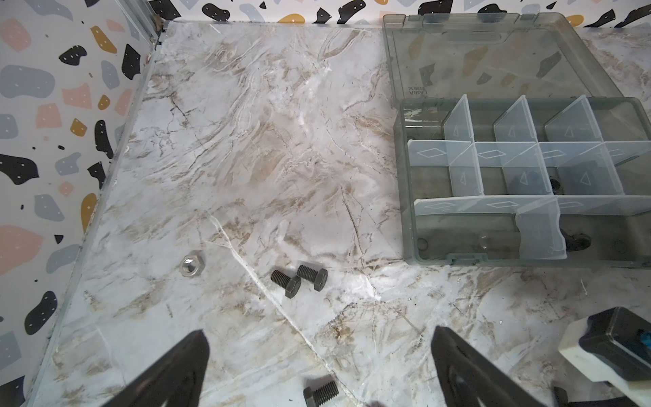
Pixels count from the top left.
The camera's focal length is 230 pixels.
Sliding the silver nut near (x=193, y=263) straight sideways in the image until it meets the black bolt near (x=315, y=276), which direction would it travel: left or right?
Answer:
Right.
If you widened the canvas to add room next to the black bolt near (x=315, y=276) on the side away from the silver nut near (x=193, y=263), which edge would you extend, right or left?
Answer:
Right.
